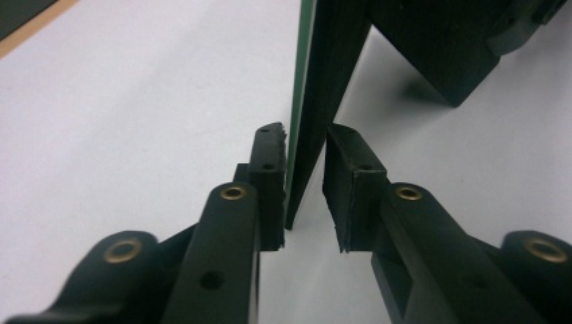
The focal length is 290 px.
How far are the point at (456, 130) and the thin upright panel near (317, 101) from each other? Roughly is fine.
10 cm
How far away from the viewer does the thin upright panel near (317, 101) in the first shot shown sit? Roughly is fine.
11 cm
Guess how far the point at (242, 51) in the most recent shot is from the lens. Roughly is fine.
23 cm
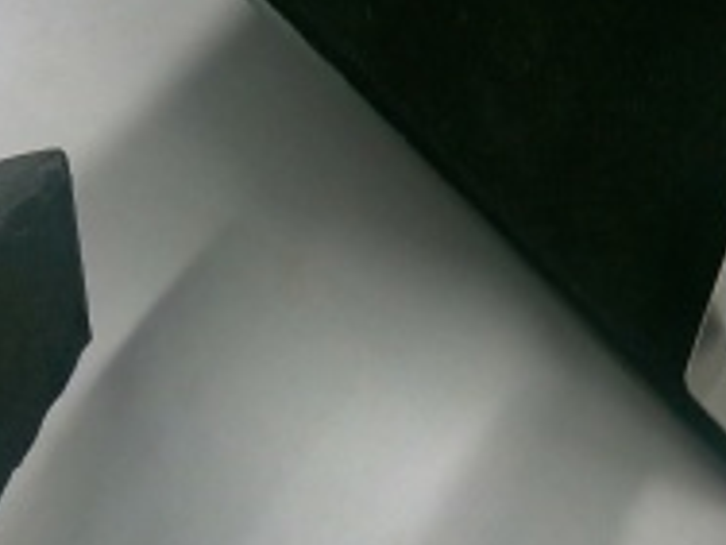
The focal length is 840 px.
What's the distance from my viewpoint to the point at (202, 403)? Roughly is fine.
11 cm
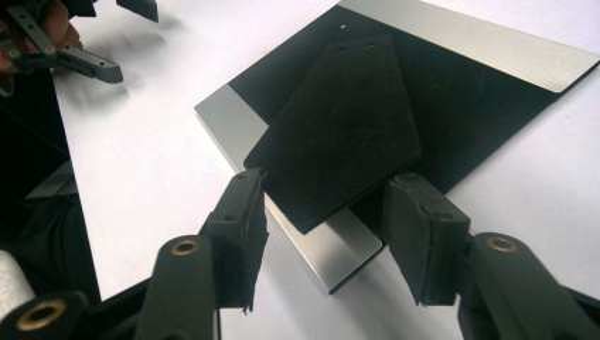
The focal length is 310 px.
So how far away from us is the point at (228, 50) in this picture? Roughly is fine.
25 cm
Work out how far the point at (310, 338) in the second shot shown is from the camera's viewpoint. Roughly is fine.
12 cm
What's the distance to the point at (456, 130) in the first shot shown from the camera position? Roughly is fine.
16 cm
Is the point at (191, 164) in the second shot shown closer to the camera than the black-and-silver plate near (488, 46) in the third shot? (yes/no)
yes
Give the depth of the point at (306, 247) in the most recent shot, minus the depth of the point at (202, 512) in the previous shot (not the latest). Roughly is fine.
3 cm
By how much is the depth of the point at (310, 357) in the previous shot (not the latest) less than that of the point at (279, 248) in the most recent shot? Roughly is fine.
3 cm
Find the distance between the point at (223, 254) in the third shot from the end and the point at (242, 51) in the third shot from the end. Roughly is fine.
21 cm
